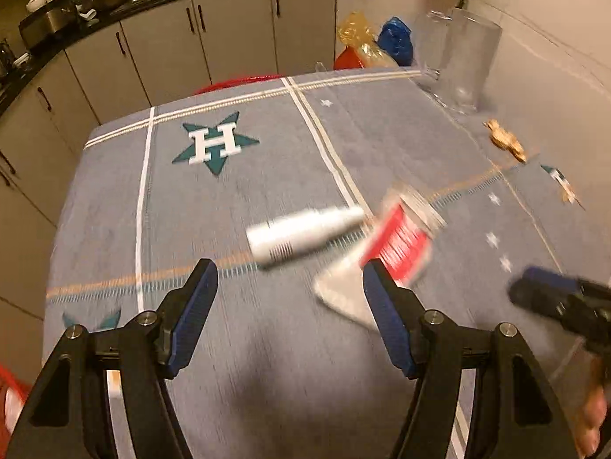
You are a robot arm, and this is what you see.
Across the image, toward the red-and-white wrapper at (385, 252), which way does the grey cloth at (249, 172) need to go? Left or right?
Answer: Right
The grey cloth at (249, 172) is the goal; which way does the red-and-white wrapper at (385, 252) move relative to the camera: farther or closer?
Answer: Farther
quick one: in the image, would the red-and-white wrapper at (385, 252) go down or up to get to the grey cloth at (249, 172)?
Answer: Up
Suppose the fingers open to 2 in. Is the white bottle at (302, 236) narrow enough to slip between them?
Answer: Yes
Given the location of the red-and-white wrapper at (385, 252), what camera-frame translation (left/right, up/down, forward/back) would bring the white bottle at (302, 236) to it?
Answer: Right: 2.4 in, down: 0.4 in and back: 0.7 in
